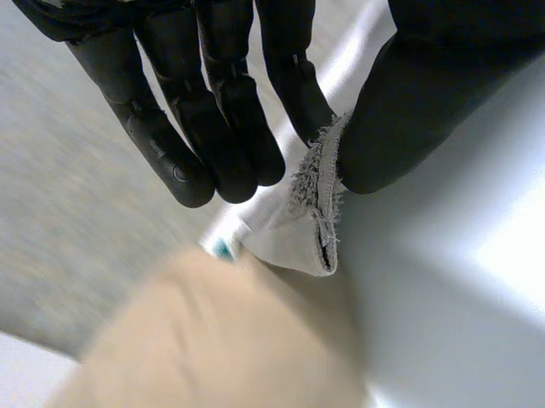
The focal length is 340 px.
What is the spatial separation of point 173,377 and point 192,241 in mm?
388

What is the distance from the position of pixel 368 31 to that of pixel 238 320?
0.530m

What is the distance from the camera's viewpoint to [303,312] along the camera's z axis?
20.1 centimetres

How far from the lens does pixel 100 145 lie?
515 mm

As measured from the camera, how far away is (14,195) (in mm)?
485

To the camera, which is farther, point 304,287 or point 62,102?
point 62,102

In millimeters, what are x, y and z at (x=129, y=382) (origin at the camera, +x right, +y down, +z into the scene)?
(-102, 125, 235)

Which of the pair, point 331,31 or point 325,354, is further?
point 331,31

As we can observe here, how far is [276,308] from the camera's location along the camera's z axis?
0.215 meters

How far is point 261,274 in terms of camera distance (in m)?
0.240

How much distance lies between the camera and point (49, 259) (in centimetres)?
52.0

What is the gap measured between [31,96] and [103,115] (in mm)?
94

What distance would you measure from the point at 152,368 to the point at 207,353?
0.150 feet

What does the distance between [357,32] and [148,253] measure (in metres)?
0.551

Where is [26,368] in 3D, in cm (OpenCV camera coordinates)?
(-35.5, 23.4, 47.8)

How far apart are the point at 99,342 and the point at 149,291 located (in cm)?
5.6

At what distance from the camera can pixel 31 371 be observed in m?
0.478

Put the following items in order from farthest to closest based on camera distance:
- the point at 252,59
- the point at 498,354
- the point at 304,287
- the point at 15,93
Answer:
the point at 252,59, the point at 15,93, the point at 304,287, the point at 498,354

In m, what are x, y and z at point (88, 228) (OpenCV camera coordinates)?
(-0.295, 0.034, 0.532)

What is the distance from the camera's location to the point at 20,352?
49.5cm

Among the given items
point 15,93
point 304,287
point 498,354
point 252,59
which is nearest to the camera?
point 498,354

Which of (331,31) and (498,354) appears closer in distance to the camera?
(498,354)

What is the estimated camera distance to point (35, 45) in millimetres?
461
